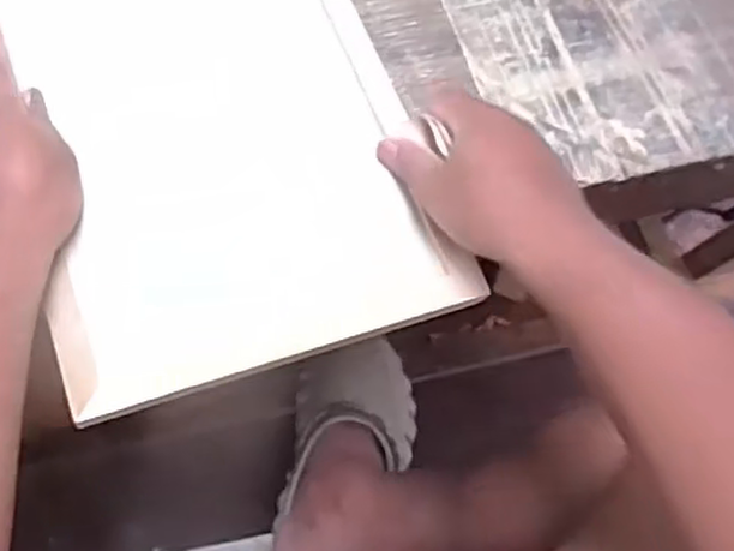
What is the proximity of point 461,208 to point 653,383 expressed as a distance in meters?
0.123

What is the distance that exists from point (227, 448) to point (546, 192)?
81.3 cm

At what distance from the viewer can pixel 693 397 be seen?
385mm

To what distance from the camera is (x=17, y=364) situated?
0.391 meters

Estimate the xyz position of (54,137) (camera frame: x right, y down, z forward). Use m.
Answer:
(-0.178, -0.078, 0.451)

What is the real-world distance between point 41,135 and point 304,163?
0.163 meters

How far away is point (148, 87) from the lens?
1.697ft

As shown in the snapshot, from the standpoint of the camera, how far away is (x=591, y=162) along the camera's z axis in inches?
22.89

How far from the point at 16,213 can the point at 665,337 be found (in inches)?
12.24

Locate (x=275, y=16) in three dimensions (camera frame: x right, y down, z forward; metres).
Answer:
(-0.062, -0.173, 0.546)

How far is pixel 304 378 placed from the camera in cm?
95.5

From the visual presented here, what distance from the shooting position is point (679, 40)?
2.070ft

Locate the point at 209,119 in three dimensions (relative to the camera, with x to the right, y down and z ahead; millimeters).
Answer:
(-102, -100, 524)

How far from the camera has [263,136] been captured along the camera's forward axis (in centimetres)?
52.6

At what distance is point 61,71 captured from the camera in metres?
0.500

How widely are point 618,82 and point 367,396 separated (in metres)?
0.428

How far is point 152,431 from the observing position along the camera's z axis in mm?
1158

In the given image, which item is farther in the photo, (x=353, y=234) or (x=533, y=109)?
(x=533, y=109)

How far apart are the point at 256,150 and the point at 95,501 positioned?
0.827 metres
